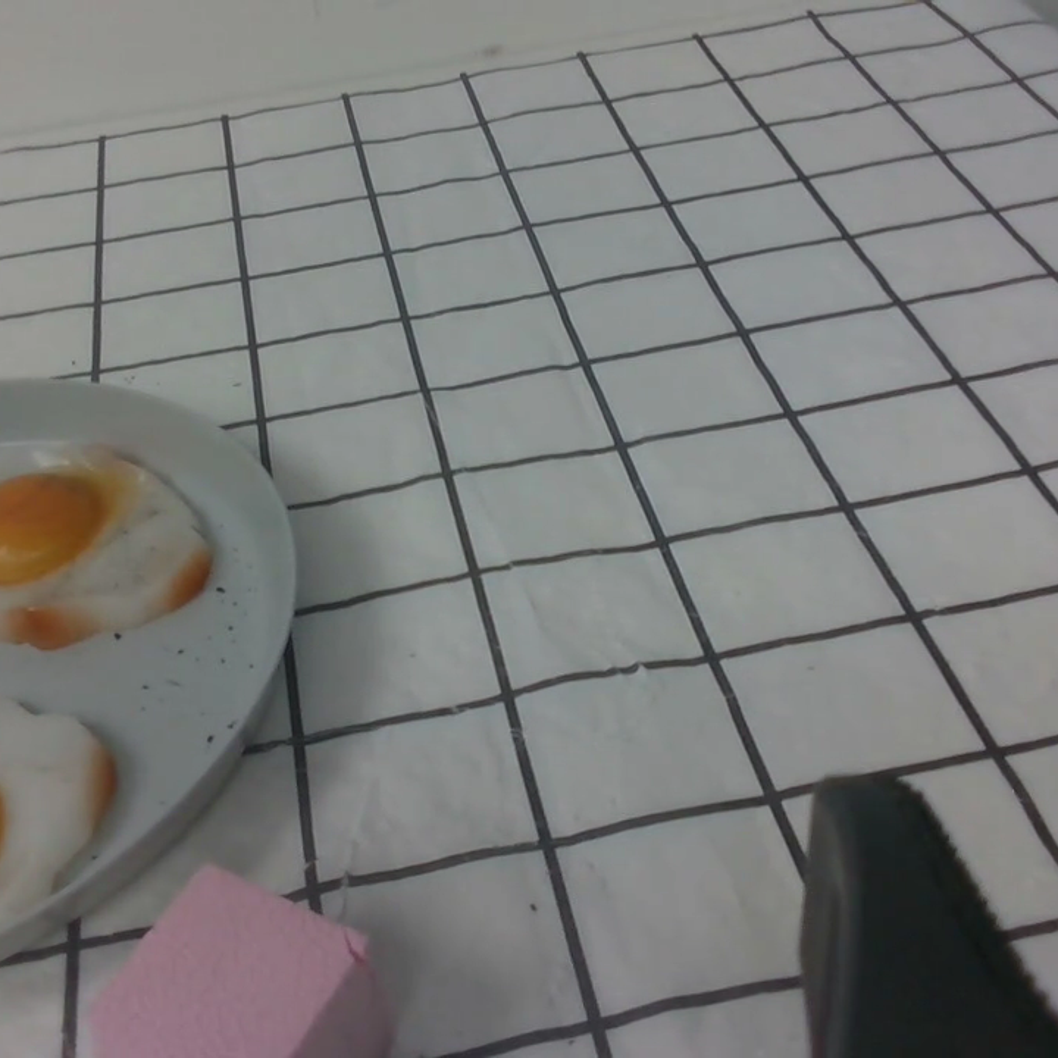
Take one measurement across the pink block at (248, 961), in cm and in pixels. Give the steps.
True size: about 4.1 cm
Endpoints: (127, 961), (373, 961)
Apparent size = 373 - 127 = 246 px
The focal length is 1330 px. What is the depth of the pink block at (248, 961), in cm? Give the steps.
Distance from the camera = focal length * true size / apparent size = 1330 * 4.1 / 246 = 22.2 cm
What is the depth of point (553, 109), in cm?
50.8
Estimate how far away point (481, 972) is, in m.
0.251
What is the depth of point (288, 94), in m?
0.537
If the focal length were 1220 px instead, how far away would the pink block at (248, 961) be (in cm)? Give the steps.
Distance from the camera = focal length * true size / apparent size = 1220 * 4.1 / 246 = 20.3 cm
